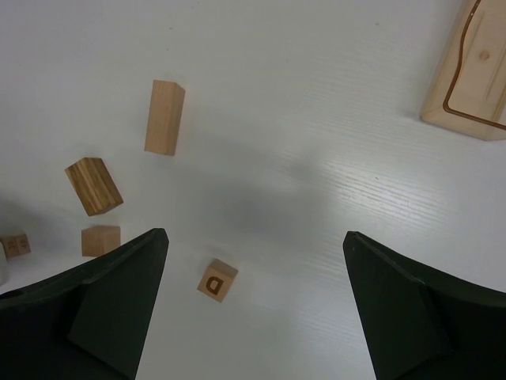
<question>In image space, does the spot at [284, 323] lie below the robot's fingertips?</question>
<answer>yes</answer>
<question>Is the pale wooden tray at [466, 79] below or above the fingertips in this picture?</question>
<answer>above</answer>
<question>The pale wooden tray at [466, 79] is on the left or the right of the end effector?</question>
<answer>right</answer>
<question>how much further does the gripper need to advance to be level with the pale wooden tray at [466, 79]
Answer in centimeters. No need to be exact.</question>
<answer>20</answer>
